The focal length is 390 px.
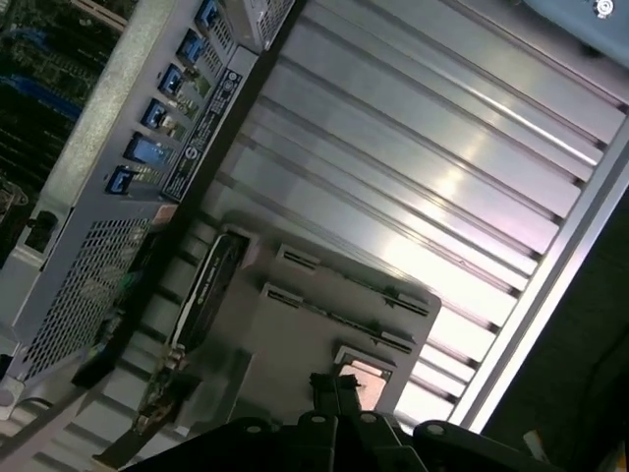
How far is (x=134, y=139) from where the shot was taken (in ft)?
0.664

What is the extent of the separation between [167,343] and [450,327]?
25.3cm

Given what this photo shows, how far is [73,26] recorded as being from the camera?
1.049 ft

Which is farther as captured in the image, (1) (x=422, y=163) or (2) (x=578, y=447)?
(2) (x=578, y=447)

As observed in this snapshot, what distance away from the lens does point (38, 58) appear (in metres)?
0.322

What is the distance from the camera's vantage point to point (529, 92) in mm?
353

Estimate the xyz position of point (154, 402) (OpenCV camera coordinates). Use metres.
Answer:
(-0.123, 0.125, 0.296)

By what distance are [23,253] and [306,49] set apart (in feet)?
0.895

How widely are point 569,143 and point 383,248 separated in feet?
0.656

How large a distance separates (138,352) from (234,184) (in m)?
0.183

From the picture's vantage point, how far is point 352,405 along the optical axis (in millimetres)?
120

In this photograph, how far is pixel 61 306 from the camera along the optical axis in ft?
0.755

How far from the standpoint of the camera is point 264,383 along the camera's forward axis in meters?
0.359

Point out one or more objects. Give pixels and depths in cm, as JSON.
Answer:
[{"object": "processor", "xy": [367, 380], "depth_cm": 34.8}]

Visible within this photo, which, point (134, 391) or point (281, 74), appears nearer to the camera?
point (281, 74)

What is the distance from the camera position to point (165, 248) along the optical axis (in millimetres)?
338

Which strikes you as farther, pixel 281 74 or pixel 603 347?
pixel 603 347

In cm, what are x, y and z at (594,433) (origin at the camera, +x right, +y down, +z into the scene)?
(93.5, 64.2, 127.6)
